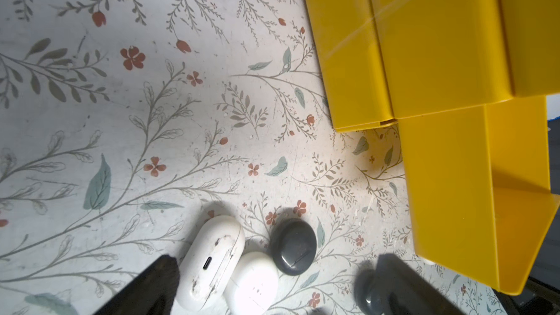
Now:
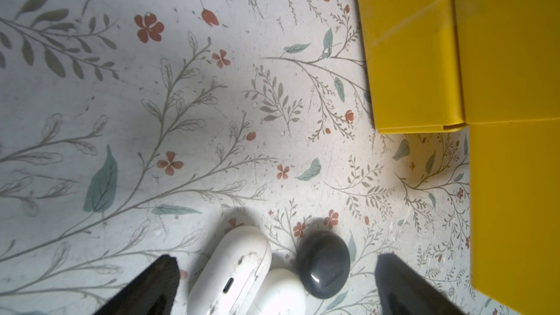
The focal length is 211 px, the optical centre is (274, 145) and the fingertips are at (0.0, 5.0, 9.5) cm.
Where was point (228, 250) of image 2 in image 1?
[206, 235]
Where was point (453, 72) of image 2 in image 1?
[381, 79]
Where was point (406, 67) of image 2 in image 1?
[349, 76]
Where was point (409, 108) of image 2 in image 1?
[355, 110]
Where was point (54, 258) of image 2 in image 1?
[60, 248]
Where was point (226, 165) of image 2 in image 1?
[203, 166]
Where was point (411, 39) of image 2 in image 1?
[350, 54]
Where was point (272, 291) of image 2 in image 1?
[247, 269]
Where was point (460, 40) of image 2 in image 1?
[383, 54]
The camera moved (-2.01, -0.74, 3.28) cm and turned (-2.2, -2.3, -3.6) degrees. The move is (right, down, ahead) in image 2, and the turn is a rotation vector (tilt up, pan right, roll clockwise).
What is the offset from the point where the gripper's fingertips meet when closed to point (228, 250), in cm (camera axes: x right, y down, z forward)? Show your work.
In image 1: (206, 235)
Lens distortion: small
Corrected for the turn = (206, 235) rotated by (2.2, 2.3, 3.6) degrees = (211, 221)
Shift in y = 221 − 250 = -29 px
Pixels from centre = 221 − 145 = 76 px
Depth = (focal length × move down − pixels from centre × move ahead) ÷ shift = (211 × (-0.74) − 76 × 3.28) ÷ (-29) = (-156.14 − 249.28) ÷ (-29) = -405.42 ÷ (-29) = 14.0 cm
Right of the camera ≈ -3.0 cm
Down from the camera ≈ 6.5 cm
Offset = (right, down, depth) − fingertips = (-3.0, 6.5, 14.0) − (0.0, 5.0, 9.5) = (-3.0, 1.5, 4.5) cm
Between the fingers? no
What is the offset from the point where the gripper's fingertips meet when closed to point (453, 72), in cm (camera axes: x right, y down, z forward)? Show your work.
In image 1: (381, 79)
Lens distortion: small
Corrected for the turn = (381, 79) rotated by (2.2, 2.3, 3.6) degrees = (398, 76)
Shift in x = 398 − 453 = -55 px
Pixels from centre = 398 − 274 = 124 px
Depth = (focal length × move right − pixels from centre × move ahead) ÷ shift = (211 × (-2.01) − 124 × 3.28) ÷ (-55) = (-424.11 − 406.72) ÷ (-55) = -830.83 ÷ (-55) = 15.1 cm
Right of the camera ≈ 12.9 cm
Down from the camera ≈ -4.9 cm
Offset = (right, down, depth) − fingertips = (12.9, -4.9, 15.1) − (0.0, 5.0, 9.5) = (12.9, -9.9, 5.6) cm
Between the fingers? no
